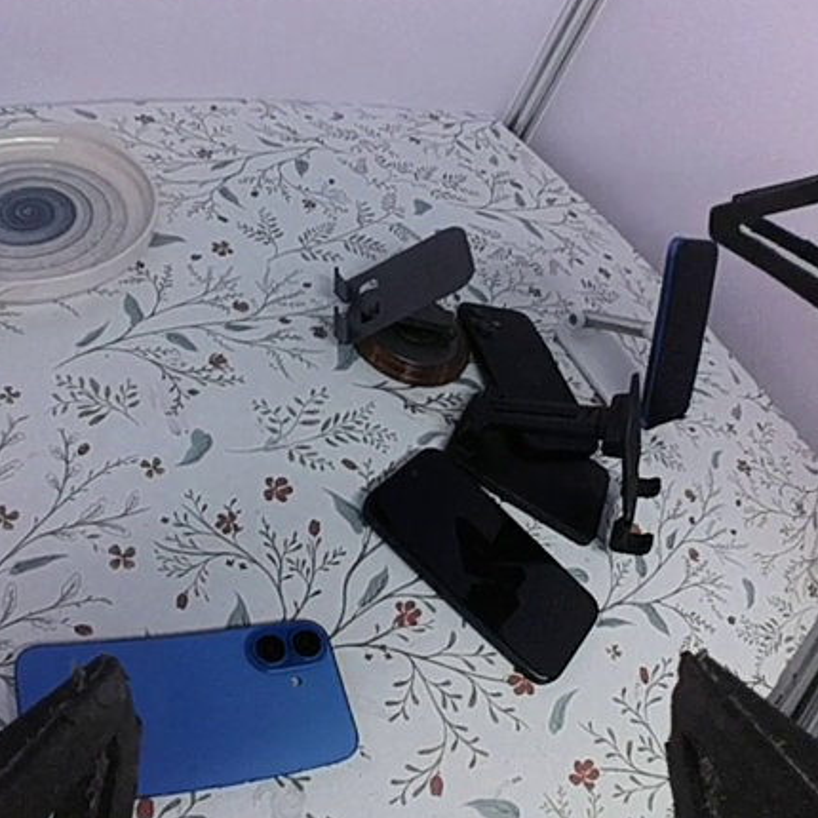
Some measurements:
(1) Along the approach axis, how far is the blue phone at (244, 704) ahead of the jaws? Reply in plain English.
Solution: It's 4.1 in.
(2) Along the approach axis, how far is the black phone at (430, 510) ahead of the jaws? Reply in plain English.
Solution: It's 9.1 in.
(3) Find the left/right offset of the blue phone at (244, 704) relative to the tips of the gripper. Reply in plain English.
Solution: Should be 2.7 in left.
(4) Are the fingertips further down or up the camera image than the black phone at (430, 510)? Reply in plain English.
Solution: The fingertips are further down in the camera image.
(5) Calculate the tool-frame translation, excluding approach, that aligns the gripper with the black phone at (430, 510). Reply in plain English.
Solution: Go 0.6 in right and 5.4 in down.
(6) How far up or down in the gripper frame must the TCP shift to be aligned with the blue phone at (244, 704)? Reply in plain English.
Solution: Shift 6.0 in down to line up.
